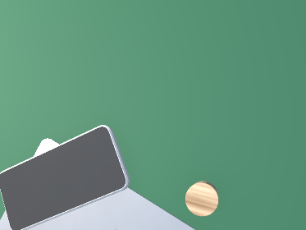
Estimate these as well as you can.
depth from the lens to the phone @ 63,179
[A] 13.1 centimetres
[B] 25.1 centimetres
[B] 25.1 centimetres
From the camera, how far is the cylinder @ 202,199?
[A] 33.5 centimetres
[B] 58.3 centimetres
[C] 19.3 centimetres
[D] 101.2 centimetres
[C] 19.3 centimetres
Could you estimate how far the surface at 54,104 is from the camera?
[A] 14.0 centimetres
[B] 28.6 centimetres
[B] 28.6 centimetres
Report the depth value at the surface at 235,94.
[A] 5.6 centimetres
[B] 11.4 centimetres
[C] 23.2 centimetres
[C] 23.2 centimetres
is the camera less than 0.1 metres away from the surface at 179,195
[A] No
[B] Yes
[A] No
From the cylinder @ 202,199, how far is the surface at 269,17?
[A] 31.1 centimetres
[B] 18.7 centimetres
[B] 18.7 centimetres
